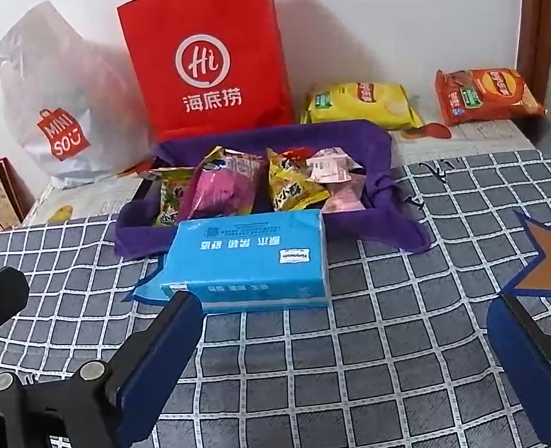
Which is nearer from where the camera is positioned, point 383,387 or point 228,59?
point 383,387

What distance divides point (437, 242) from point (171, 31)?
0.452 meters

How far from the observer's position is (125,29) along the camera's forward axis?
0.449 metres

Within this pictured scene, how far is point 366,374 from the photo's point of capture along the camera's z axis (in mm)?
280

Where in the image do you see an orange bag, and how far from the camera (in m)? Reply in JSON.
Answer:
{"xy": [485, 94], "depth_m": 0.509}

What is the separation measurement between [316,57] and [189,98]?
0.788 ft

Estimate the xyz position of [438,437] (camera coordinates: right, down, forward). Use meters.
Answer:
(0.116, 0.169, 0.224)

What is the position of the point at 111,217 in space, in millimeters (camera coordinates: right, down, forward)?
(-243, -5, 495)

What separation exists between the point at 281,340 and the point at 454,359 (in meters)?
0.156

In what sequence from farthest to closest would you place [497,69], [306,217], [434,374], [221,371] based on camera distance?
[497,69]
[306,217]
[221,371]
[434,374]

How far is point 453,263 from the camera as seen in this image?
0.336 metres

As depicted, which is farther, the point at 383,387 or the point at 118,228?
the point at 118,228

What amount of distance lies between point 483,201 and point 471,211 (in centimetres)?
2.6

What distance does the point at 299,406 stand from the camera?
27.0cm

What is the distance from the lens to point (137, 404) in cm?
7.6

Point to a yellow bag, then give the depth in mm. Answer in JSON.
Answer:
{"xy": [362, 103], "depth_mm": 539}

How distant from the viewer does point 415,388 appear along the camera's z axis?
0.257m

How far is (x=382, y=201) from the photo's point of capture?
0.378 meters

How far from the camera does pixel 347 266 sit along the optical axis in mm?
369
